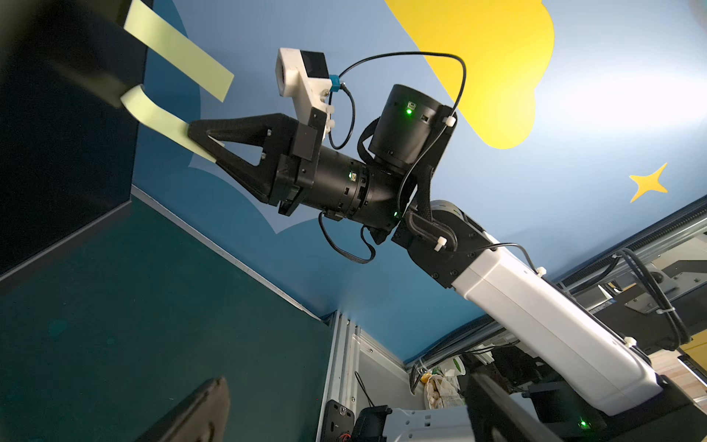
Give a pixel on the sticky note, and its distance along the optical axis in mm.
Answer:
(153, 115), 186 mm

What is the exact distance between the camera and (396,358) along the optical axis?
757 mm

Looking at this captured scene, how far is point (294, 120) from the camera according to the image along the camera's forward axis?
215 millimetres

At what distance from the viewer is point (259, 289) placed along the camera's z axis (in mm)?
540

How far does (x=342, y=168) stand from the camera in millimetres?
226

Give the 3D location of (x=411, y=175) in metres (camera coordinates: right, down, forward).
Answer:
(0.061, -0.059, 0.240)

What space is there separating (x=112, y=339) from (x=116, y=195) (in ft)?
0.76

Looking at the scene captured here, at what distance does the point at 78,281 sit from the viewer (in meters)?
0.33

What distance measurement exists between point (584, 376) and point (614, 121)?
0.41 metres

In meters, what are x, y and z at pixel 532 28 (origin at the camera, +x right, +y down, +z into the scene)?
(0.260, -0.279, 0.349)

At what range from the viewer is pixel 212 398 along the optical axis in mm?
79

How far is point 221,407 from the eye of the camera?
3.24 inches

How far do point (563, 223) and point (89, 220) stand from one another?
70.9 centimetres

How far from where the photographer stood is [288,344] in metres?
0.52

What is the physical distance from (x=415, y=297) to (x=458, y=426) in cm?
32.9

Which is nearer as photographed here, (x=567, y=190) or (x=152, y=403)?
(x=152, y=403)

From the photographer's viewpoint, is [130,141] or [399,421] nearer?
[130,141]

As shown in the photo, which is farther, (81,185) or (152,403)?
(152,403)
